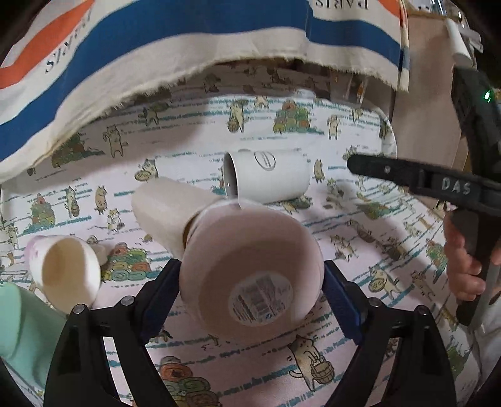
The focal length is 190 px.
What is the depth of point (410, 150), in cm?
33.1
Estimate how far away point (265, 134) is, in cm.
30.8
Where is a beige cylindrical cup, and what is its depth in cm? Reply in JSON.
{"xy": [263, 177], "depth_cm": 23.8}
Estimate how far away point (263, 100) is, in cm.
27.3
